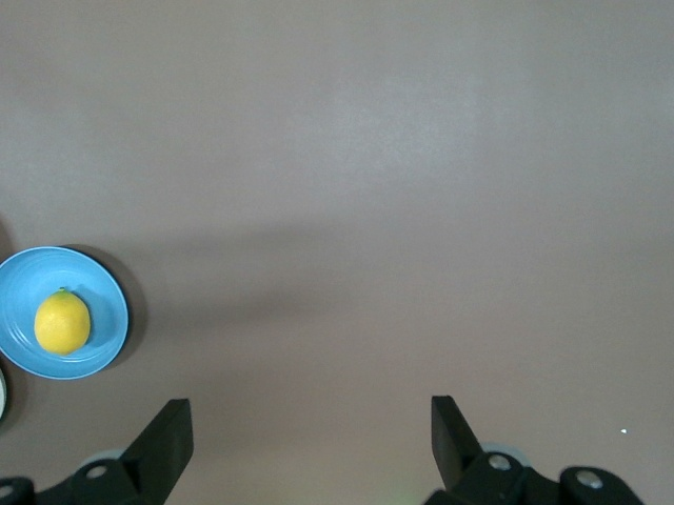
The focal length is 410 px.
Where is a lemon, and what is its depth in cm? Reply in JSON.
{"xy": [61, 322], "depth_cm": 54.0}
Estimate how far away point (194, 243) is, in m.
0.59
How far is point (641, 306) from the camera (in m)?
0.62
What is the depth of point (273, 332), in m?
0.61
